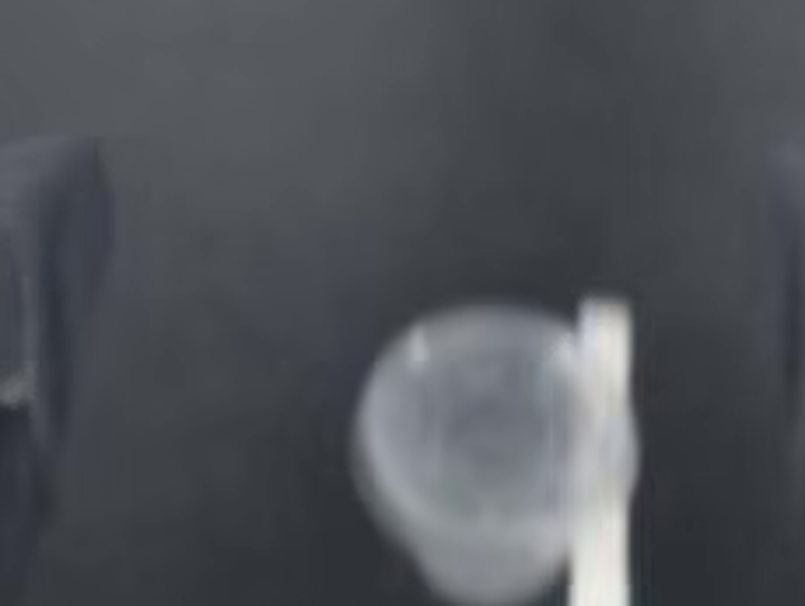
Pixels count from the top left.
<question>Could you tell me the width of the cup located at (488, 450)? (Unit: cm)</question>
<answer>~4.2 cm</answer>
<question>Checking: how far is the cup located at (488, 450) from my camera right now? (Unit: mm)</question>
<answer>~379 mm</answer>
